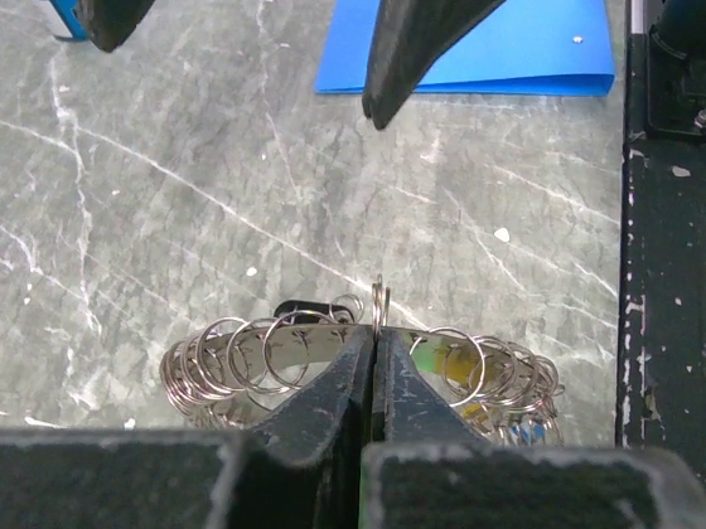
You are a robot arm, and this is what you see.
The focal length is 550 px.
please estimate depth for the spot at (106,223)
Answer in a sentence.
The camera sees the spot at (106,223) at a depth of 390 millimeters.

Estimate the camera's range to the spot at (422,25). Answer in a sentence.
The image puts the spot at (422,25) at a depth of 131 millimeters.

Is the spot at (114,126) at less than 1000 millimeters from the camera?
yep

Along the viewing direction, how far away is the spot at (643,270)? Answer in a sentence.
In this image, the depth of the spot at (643,270) is roughly 311 millimeters.

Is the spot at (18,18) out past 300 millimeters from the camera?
yep

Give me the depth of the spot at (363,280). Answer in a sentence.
From the look of it, the spot at (363,280) is 336 millimeters from the camera.

